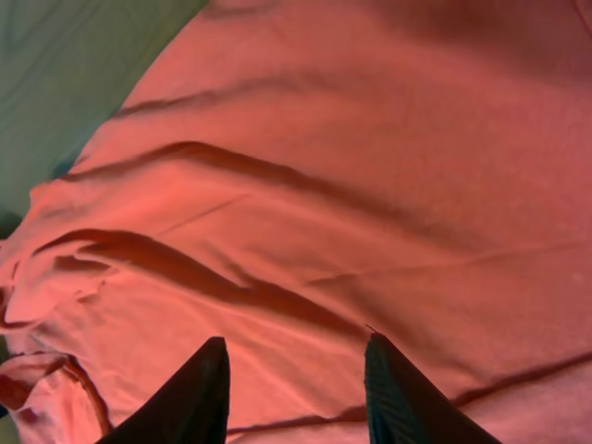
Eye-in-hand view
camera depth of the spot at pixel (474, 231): 19.9 cm
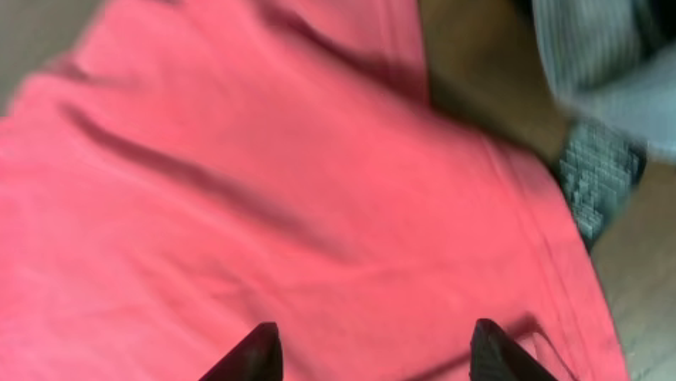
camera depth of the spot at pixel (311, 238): 23.1 cm
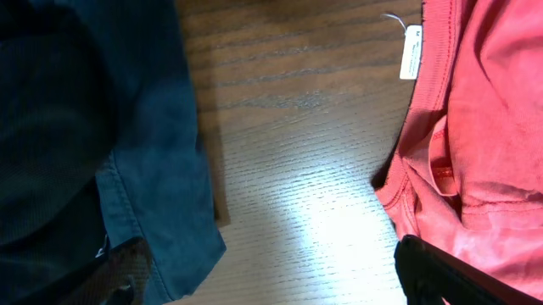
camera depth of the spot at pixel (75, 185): 11.4 cm
